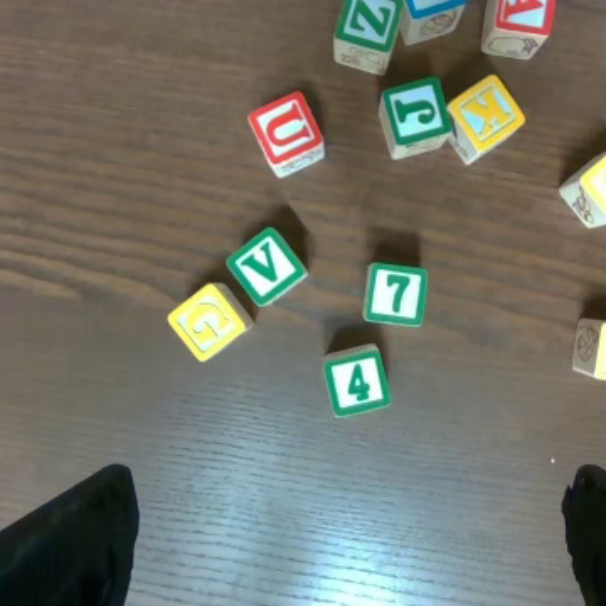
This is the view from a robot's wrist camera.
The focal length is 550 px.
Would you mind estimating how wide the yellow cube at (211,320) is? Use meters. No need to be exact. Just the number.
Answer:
0.03
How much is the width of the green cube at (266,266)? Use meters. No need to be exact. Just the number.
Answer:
0.03
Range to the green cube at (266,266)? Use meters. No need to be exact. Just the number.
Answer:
0.28
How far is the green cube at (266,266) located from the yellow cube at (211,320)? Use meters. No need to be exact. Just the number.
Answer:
0.04
